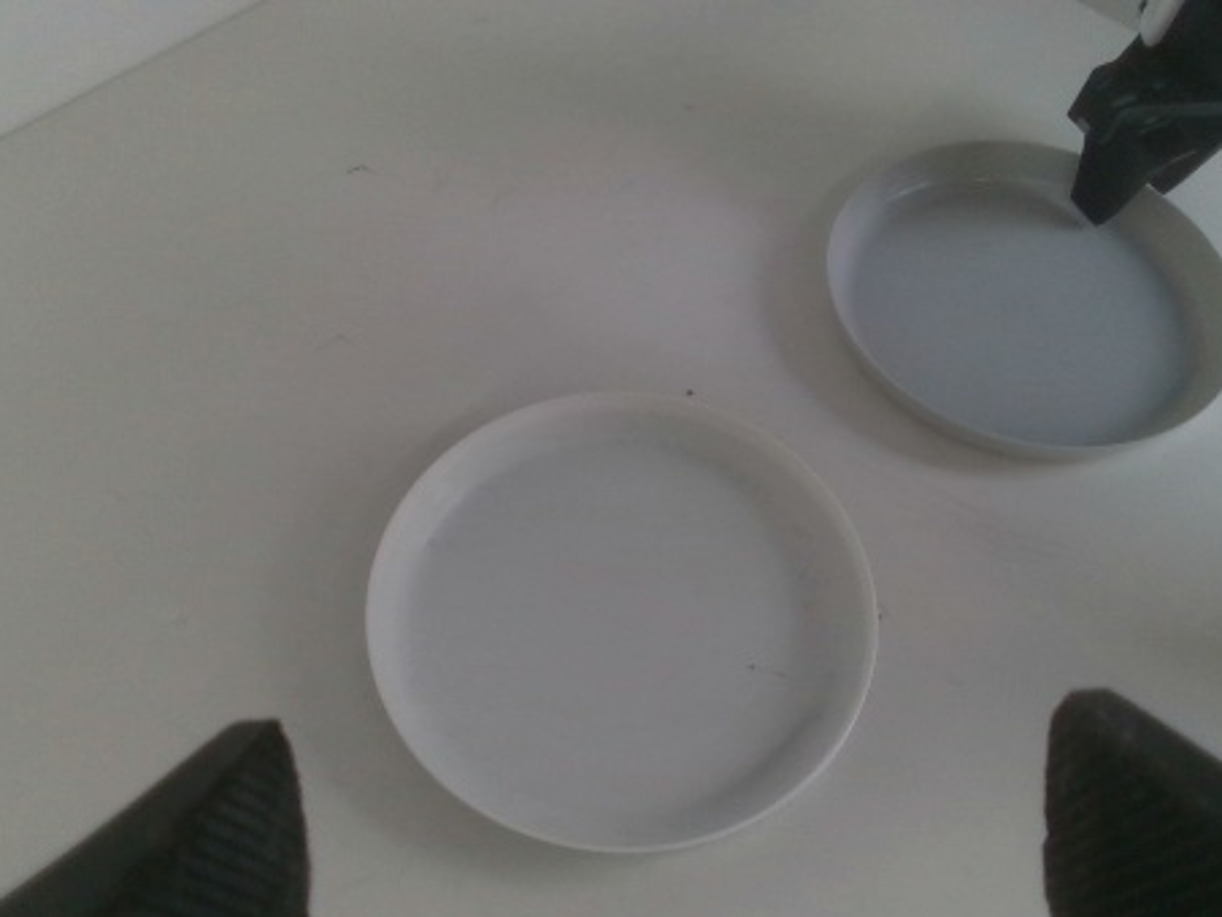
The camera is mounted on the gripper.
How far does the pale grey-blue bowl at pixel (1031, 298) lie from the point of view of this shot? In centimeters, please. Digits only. 59.5
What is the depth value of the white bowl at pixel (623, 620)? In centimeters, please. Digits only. 47.8
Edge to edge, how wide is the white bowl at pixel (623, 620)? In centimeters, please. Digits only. 19.1
